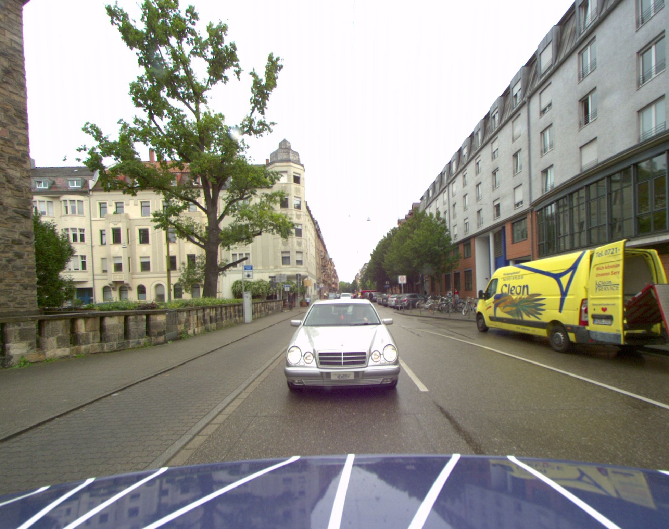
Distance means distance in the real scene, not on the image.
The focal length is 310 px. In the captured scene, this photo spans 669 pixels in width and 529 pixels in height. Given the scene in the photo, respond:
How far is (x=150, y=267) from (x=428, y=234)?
1381 inches

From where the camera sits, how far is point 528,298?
8.56 meters

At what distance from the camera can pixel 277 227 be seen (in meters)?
26.6

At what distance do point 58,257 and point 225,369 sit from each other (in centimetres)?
1130

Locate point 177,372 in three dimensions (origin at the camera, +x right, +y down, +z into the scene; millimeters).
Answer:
(-3464, 2418, 6948)

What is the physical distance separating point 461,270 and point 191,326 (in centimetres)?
3328

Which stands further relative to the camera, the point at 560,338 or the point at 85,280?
the point at 85,280

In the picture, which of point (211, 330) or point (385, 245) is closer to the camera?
point (211, 330)

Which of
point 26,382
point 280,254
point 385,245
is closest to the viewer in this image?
point 26,382

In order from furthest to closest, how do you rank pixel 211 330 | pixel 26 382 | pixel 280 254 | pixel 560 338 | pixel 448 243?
pixel 280 254 > pixel 448 243 > pixel 211 330 > pixel 560 338 > pixel 26 382

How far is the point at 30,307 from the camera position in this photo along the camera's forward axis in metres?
9.82

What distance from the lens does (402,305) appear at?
89.9 feet

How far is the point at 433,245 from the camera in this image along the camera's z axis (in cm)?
3567

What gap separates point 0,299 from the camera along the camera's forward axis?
9279 millimetres

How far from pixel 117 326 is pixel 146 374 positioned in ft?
9.42

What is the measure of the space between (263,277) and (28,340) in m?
34.3

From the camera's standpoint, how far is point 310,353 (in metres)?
4.57

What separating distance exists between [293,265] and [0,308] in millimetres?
31654

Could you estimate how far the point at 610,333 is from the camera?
223 inches

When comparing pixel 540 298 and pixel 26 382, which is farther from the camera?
pixel 540 298

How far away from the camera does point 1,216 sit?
9.59 meters

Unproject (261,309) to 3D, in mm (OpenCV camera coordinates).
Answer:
(-4851, 3107, 21422)

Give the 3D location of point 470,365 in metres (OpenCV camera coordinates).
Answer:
(3.17, 2.31, 6.81)
